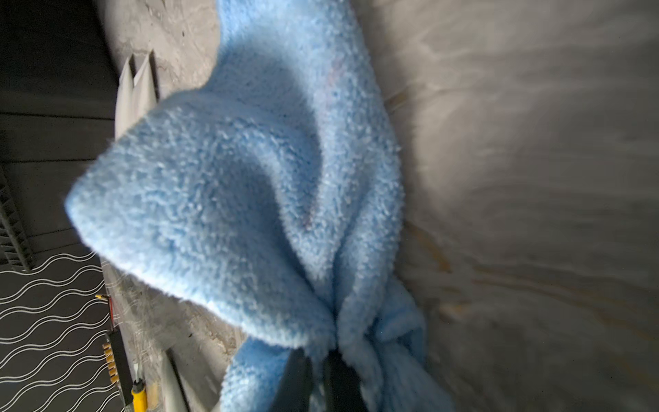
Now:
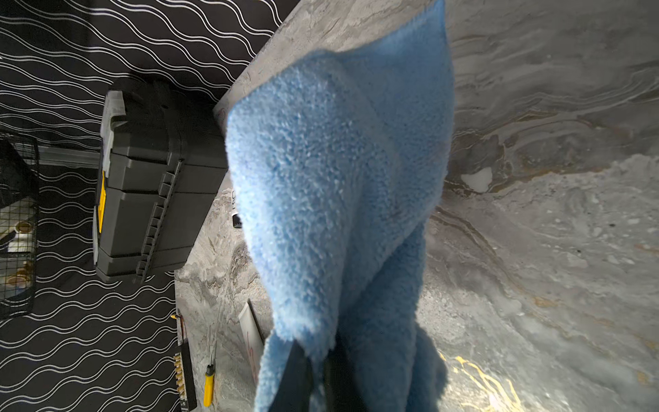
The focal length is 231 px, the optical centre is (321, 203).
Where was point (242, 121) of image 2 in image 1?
moved
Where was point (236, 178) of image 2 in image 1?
moved
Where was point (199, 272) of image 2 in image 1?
hidden
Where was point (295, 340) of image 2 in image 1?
moved
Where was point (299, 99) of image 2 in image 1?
moved
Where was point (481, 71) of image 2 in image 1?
out of view
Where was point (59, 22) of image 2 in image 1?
out of view
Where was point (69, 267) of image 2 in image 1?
out of view
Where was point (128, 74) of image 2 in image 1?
out of view
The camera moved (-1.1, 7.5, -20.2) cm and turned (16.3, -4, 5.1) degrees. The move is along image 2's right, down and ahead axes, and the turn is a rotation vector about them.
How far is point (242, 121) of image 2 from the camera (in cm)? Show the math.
In image 1: it moved, so can't triangulate
Estimated depth ≈ 7.9 cm
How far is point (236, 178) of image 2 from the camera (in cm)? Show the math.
In image 1: it moved, so can't triangulate
Estimated depth ≈ 8.2 cm
